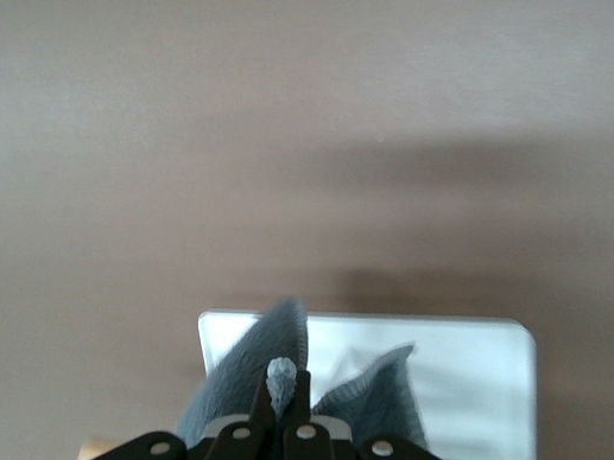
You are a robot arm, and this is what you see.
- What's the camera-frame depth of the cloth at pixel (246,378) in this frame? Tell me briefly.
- Looks like 0.186 meters.
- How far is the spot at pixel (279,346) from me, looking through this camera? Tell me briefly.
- 0.197 meters, roughly.
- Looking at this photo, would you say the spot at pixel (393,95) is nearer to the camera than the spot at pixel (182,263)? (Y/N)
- Y
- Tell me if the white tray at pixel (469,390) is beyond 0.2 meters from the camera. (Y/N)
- Y
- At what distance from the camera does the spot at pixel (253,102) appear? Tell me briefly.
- 0.311 meters from the camera.
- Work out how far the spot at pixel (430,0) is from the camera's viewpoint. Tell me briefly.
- 0.260 meters from the camera.
